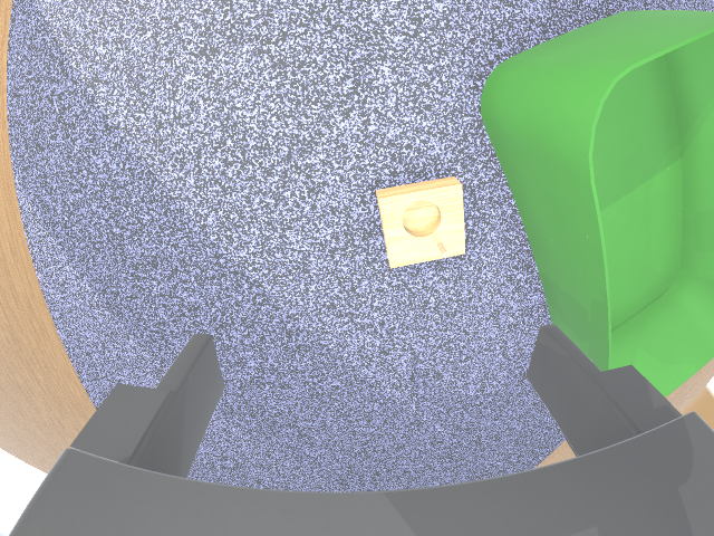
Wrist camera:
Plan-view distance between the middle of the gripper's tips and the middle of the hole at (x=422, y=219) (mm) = 51
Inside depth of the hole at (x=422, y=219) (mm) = 9
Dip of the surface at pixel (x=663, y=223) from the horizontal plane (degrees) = 0
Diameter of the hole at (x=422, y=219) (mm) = 30
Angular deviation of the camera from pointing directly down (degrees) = 32
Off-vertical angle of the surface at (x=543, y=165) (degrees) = 0
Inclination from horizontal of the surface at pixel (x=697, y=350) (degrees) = 90
